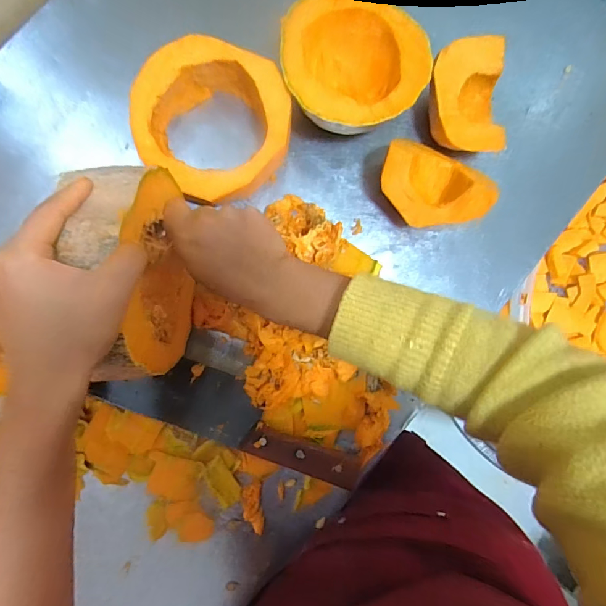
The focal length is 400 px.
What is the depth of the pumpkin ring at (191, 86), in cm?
41.4
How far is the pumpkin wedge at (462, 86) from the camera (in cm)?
43.6
